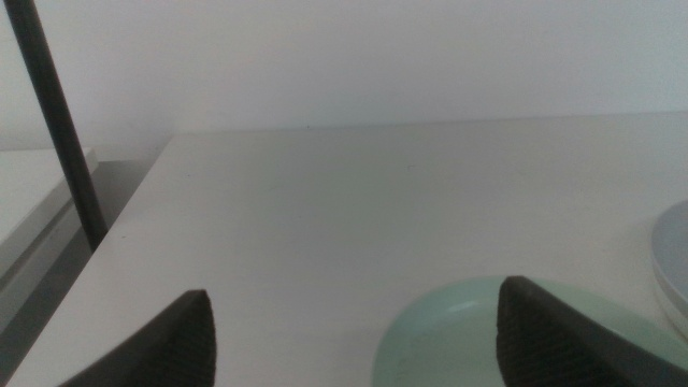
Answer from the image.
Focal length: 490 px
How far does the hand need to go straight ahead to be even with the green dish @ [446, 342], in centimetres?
15.7 centimetres
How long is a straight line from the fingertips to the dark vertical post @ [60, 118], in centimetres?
34.9 centimetres
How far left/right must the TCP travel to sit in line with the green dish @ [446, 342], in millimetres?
right 62 millimetres
